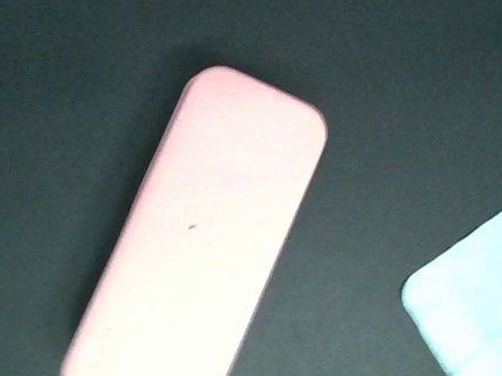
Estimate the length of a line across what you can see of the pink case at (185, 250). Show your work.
Real size ≈ 6.8 cm
Endpoints: (125, 224), (264, 285)
Size in the image = √((264 − 125)² + (285 − 224)²) = 152 px
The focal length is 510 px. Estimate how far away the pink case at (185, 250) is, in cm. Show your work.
Distance from the camera = focal length × real size / size in the image = 510 × 6.8 / 152 = 22.8 cm
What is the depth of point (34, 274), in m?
0.245
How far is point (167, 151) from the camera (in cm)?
22.5
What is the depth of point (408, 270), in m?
0.271
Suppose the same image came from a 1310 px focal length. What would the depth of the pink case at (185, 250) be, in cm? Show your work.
Distance from the camera = focal length × real size / size in the image = 1310 × 6.8 / 152 = 58.6 cm
